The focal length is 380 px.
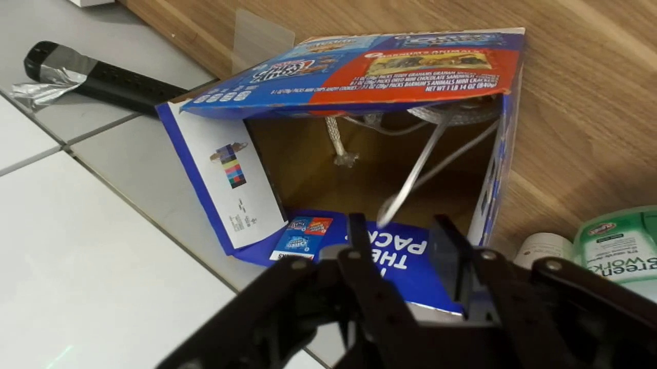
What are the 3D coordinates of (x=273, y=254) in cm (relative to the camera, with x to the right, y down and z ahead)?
(-5.6, 6.7, 36.9)

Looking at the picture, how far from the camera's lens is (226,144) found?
35.4cm

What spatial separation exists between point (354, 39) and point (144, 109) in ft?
0.971

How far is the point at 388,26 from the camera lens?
425 millimetres

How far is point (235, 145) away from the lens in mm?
359

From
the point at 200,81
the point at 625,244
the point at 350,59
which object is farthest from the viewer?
the point at 200,81

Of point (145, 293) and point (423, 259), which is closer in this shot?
point (423, 259)

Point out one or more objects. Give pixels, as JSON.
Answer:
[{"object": "white ropes", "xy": [402, 199]}]

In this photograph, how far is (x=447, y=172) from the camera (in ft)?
1.557

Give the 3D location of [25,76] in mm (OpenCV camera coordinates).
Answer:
(-374, -136, 463)

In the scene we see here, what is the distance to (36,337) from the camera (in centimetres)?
31.0

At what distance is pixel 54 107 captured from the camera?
0.456 metres

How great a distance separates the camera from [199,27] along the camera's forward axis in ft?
1.814

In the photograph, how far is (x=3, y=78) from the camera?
0.450 metres

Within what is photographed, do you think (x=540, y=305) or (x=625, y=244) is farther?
(x=625, y=244)

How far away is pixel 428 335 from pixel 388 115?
410 mm

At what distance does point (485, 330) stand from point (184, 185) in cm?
43.3
